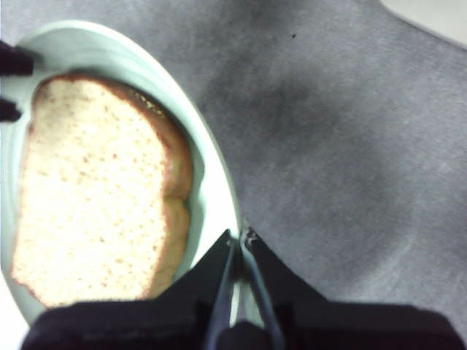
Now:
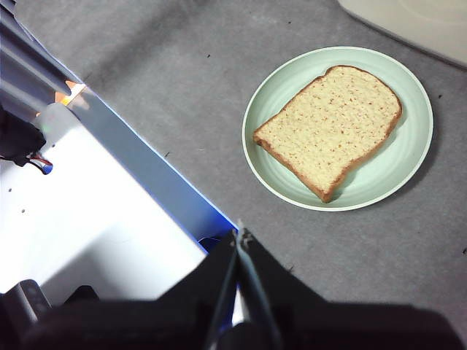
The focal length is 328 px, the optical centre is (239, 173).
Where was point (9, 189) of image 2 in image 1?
out of view
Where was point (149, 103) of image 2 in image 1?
hidden
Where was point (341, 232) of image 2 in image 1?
out of view
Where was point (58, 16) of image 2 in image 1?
out of view
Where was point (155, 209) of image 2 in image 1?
out of view
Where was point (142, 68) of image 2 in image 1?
hidden
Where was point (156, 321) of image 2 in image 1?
on the gripper
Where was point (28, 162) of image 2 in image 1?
out of view
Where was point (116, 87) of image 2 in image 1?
hidden
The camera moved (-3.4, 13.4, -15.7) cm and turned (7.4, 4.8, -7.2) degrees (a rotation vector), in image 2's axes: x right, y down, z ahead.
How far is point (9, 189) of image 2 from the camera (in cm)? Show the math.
Same point in image 1: out of view, so can't triangulate
Depth ≈ 49.9 cm
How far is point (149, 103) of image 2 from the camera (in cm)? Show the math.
Same point in image 1: hidden, so can't triangulate
Depth ≈ 47.8 cm
